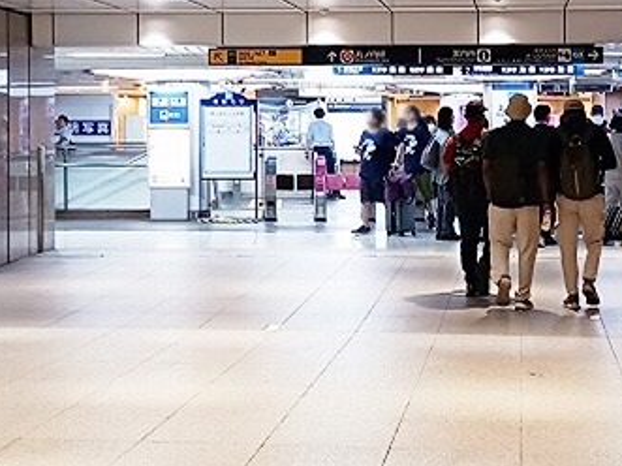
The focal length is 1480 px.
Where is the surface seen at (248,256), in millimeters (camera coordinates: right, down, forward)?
(-699, 262, 16636)

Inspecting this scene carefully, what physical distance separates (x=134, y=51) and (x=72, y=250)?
17.2 ft

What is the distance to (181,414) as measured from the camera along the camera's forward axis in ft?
23.9

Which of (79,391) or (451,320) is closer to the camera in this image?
(79,391)

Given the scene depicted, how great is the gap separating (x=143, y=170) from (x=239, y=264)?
9.76 meters

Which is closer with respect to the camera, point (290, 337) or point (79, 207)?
point (290, 337)

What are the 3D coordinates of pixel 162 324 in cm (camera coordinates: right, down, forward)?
(-108, 66, 1074)

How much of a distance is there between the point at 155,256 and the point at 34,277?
100 inches

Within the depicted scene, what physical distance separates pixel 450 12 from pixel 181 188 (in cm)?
774

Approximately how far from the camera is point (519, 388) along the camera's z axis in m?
8.00

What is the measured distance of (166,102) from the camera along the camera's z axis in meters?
23.0

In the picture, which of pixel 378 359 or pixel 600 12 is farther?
pixel 600 12

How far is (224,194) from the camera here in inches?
1008

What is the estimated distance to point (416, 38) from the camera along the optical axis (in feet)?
56.1

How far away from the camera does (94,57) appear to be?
23.8 meters

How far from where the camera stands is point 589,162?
37.5 ft

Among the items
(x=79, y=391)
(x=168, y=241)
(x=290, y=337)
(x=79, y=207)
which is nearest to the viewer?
(x=79, y=391)

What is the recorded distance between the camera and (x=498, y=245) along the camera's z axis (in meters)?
11.6

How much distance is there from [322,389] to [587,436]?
172 cm

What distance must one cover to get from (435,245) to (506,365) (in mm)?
9503

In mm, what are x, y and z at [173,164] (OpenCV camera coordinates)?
(-2178, -1089, 23400)

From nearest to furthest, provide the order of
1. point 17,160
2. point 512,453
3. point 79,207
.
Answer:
point 512,453 < point 17,160 < point 79,207

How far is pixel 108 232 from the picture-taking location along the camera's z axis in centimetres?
2085
